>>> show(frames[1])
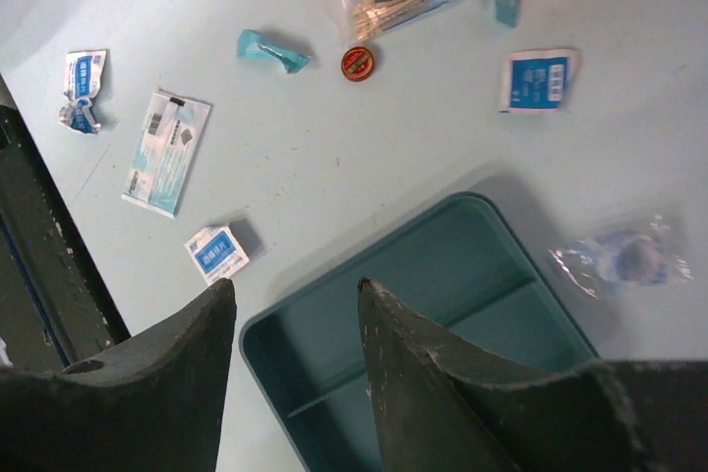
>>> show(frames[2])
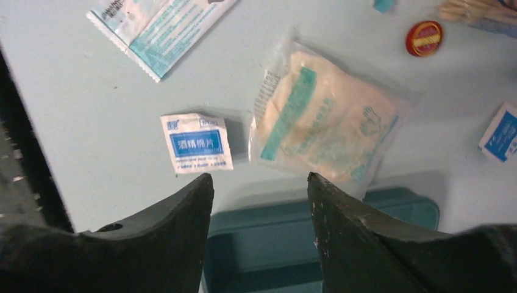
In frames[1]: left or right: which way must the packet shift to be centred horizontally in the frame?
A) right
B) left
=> A
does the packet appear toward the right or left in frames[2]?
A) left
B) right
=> A
